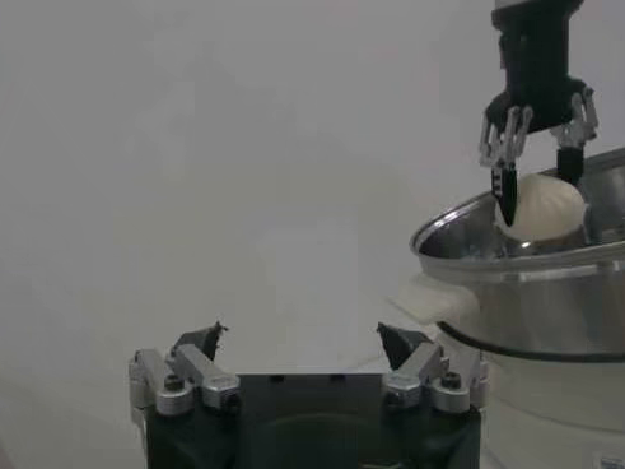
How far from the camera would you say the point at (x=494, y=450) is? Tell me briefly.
About 372 millimeters.

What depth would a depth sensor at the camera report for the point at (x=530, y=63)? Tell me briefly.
Estimated at 355 millimeters.

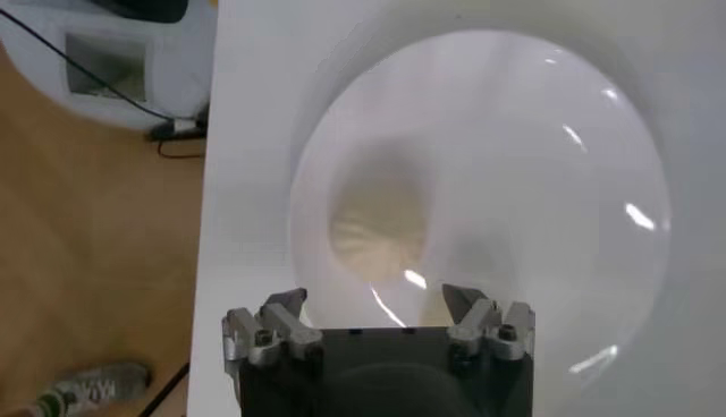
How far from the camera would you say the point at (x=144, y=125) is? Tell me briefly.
About 866 millimeters.

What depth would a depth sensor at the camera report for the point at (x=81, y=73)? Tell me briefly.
Estimated at 828 millimeters.

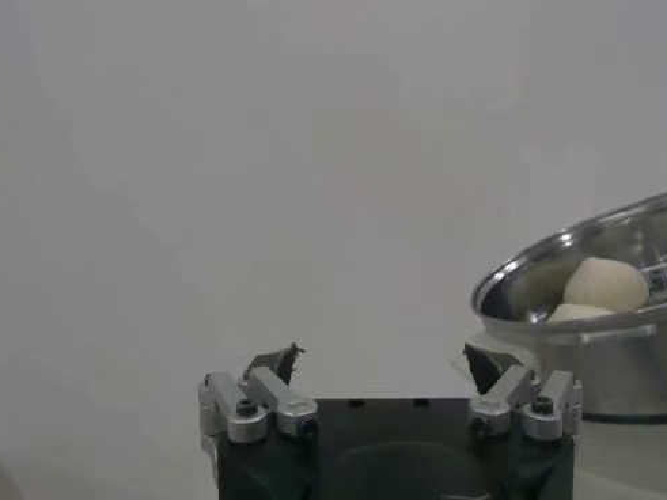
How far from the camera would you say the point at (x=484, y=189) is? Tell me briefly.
About 639 millimeters.

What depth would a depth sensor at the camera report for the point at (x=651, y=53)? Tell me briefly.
Estimated at 623 millimeters.

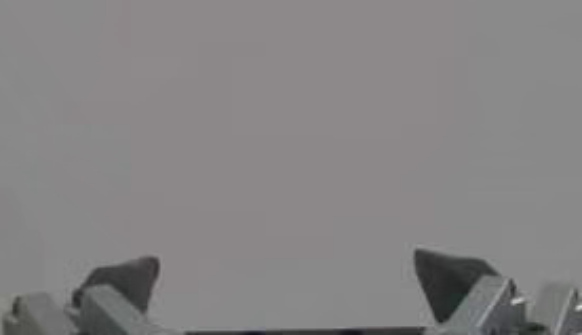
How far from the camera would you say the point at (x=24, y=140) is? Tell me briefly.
About 606 millimeters.

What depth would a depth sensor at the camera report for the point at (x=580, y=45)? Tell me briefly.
Estimated at 582 millimeters.

